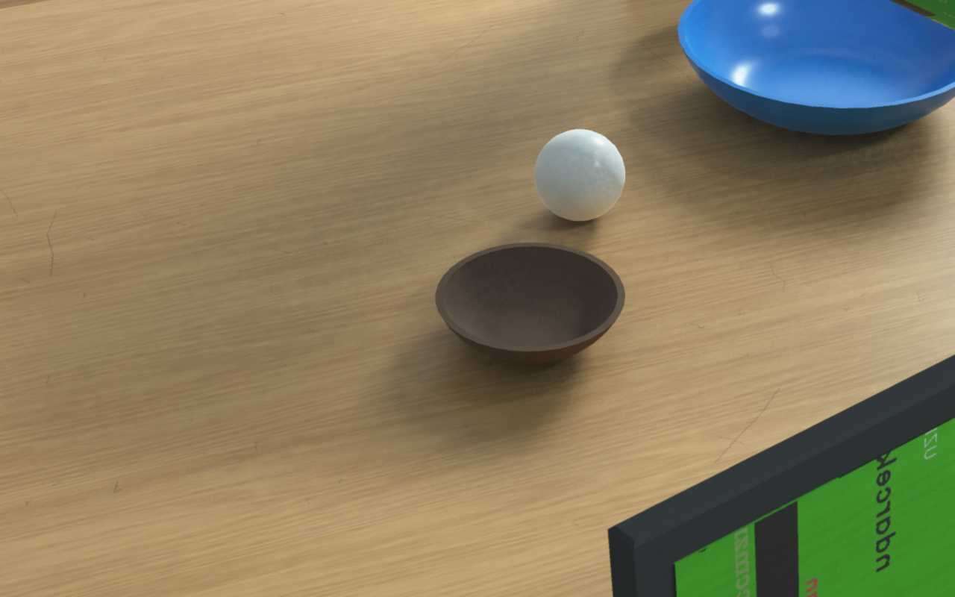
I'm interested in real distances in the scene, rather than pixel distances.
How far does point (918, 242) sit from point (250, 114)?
0.325 meters

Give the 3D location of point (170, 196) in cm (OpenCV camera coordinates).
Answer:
(-13.9, -4.6, 84.8)

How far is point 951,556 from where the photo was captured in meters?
0.406

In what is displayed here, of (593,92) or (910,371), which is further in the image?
(593,92)

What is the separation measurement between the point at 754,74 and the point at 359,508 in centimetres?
35.9

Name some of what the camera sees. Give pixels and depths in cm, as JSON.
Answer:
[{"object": "bowl", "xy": [821, 61], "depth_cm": 92.8}]

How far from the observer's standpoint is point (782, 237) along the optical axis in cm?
80.7

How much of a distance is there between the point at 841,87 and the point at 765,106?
0.263 feet

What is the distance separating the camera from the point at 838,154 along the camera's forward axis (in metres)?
0.862

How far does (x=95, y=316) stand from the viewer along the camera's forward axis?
0.773m

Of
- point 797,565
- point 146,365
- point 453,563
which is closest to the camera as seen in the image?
point 797,565

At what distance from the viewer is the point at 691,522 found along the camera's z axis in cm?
35.3

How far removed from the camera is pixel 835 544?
14.99 inches

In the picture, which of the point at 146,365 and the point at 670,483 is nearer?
the point at 670,483

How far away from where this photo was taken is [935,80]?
2.935 ft

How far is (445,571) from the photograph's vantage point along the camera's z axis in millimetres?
642

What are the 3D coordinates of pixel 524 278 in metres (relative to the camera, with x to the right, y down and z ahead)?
(0.019, -0.008, 0.771)

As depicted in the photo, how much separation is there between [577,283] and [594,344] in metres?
0.031
